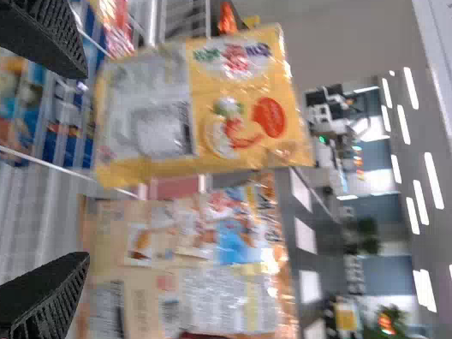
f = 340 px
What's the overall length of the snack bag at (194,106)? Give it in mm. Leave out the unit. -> 219
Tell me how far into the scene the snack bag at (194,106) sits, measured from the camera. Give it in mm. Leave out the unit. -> 354
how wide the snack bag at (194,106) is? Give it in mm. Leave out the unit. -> 154
